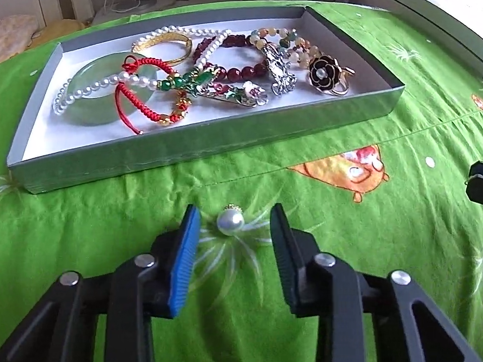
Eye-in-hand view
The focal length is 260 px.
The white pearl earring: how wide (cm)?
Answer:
1.5 cm
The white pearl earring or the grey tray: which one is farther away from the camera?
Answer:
The grey tray
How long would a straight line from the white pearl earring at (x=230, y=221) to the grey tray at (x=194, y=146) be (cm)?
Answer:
4.9 cm
